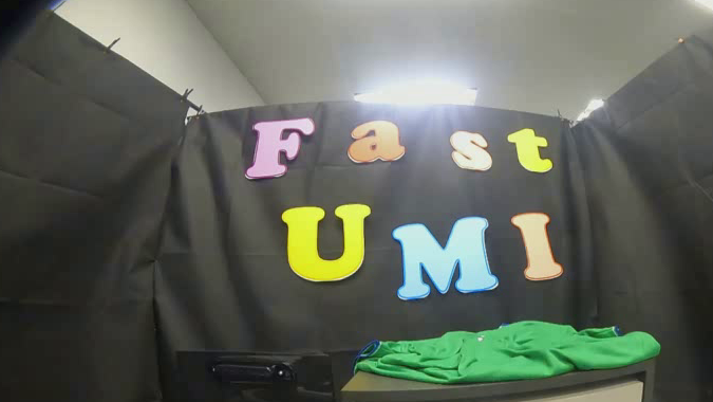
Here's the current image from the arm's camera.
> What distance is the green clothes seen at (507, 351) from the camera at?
Around 37.6 centimeters.
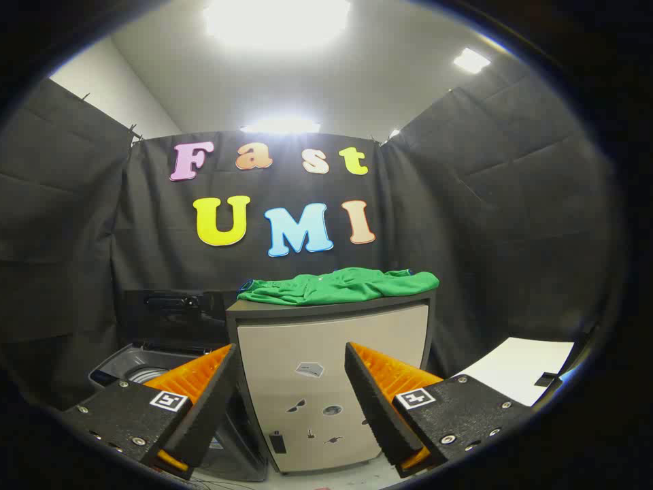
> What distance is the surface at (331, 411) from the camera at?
Around 36.5 centimeters.
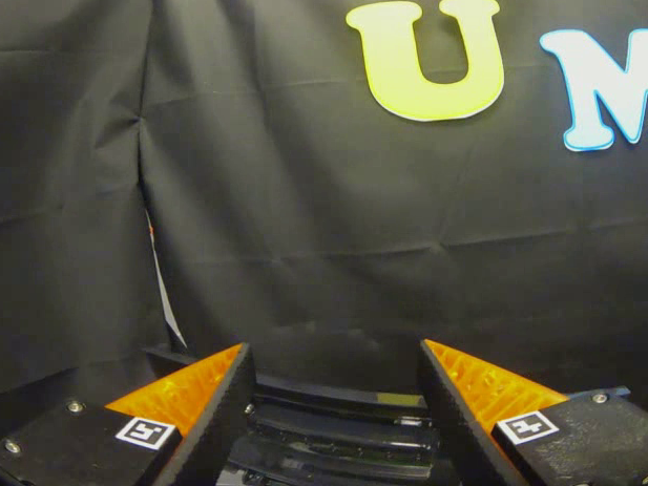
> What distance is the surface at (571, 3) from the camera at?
Around 41.3 centimeters.
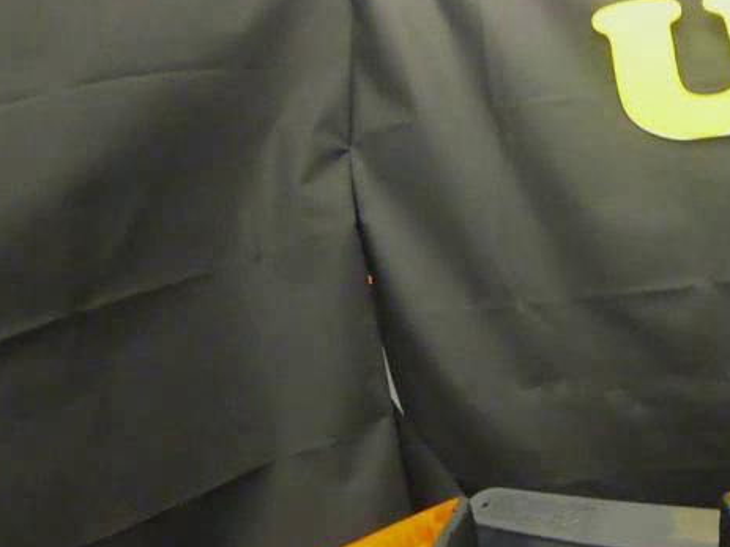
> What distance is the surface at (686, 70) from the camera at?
Around 54.9 centimeters.
